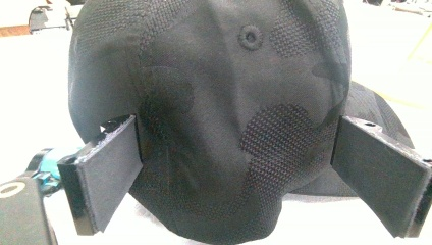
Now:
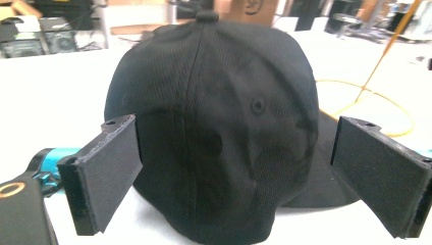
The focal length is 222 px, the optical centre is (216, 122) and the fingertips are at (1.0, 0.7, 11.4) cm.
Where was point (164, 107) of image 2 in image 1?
[113, 43]
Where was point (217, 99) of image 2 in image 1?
[186, 27]
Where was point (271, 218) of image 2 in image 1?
[276, 208]
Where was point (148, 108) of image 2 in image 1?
[95, 48]
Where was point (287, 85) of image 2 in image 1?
[299, 6]
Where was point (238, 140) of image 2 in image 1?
[220, 89]
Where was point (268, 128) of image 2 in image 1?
[267, 71]
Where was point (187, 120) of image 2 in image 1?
[143, 59]
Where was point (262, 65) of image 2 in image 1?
out of view
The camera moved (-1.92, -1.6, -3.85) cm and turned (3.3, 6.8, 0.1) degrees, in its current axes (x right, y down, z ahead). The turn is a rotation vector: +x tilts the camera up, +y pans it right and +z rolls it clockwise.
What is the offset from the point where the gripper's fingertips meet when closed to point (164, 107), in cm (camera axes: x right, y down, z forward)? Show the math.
Match in image 1: (113, 43)
Lens distortion: small
Without the rotation = (113, 43) rotated by (-3.3, -6.8, -0.1) degrees = (81, 53)
Parallax in x = 81 - 164 = -83 px
Pixels from centre = 81 - 216 = -135 px
Depth = (focal length * move right - pixels from centre * move ahead) / parallax = (222 * (-1.92) - (-135) * (-3.85)) / (-83) = (-426.24 - 519.75) / (-83) = -945.99 / (-83) = 11.4 cm
Right of the camera = (x - centre x) * depth / focal length = (164 - 216) * 11.4 / 222 = -2.7 cm
Down from the camera = (y - centre y) * depth / focal length = (107 - 122) * 11.4 / 222 = -0.8 cm
Offset = (right, down, depth) - fingertips = (-2.7, -0.8, 11.4) - (1.0, 0.7, 11.4) = (-3.7, -1.5, 0.0) cm
Between the fingers? maybe
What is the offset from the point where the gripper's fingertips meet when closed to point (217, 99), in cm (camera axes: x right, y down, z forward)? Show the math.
Match in image 1: (186, 27)
Lens distortion: small
Without the rotation = (186, 27) rotated by (-3.3, -6.8, -0.1) degrees = (159, 40)
Parallax in y = 40 - 99 = -59 px
Pixels from centre = 40 - 122 = -82 px
Depth = (focal length * move down - pixels from centre * move ahead) / parallax = (222 * (-1.6) - (-82) * (-3.85)) / (-59) = (-355.2 - 315.7) / (-59) = -670.9 / (-59) = 11.4 cm
Right of the camera = (x - centre x) * depth / focal length = (217 - 216) * 11.4 / 222 = 0.1 cm
Down from the camera = (y - centre y) * depth / focal length = (99 - 122) * 11.4 / 222 = -1.2 cm
Offset = (right, down, depth) - fingertips = (0.1, -1.2, 11.4) - (1.0, 0.7, 11.4) = (-0.9, -1.9, 0.0) cm
Between the fingers? no
